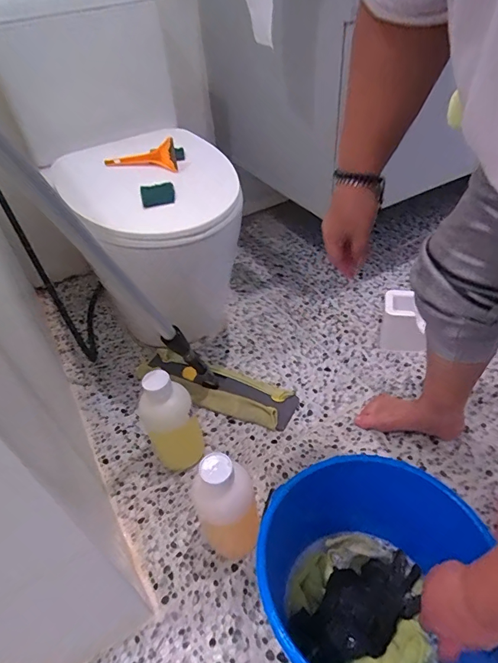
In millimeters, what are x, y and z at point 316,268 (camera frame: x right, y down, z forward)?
(204, -190, 1256)

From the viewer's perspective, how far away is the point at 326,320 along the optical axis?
110.9 cm

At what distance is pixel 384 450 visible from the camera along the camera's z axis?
816 mm

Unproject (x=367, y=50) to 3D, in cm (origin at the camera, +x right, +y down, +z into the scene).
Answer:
(11.5, -27.2, 40.3)

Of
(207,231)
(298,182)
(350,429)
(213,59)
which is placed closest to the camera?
(207,231)

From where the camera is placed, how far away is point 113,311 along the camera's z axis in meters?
1.218

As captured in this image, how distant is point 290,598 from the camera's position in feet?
1.945

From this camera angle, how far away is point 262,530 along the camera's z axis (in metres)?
0.487

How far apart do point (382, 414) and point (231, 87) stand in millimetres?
970

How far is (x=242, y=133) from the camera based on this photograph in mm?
1231

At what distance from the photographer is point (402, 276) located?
1201mm

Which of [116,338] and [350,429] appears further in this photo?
[116,338]

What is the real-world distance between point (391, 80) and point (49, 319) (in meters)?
1.064

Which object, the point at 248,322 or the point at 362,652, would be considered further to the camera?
the point at 248,322

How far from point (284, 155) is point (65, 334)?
2.764ft

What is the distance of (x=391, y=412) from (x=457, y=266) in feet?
1.223

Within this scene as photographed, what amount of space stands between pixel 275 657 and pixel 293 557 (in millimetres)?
132

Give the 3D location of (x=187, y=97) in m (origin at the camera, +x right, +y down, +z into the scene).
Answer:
(-0.160, -0.610, 1.086)

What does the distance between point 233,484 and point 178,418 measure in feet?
0.605

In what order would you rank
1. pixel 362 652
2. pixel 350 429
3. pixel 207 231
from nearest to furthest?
pixel 362 652
pixel 207 231
pixel 350 429

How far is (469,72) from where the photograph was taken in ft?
0.872

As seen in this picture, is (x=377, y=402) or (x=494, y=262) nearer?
(x=494, y=262)

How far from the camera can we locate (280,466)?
0.811 m
